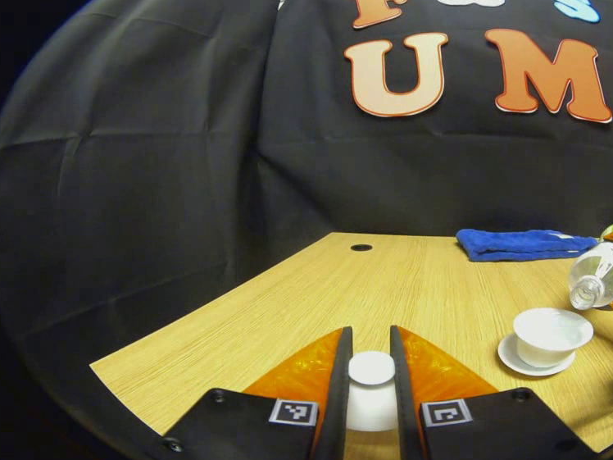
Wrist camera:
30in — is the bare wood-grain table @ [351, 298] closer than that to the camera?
Yep

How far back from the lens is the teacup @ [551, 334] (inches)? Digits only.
5.6

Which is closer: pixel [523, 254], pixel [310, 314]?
pixel [310, 314]

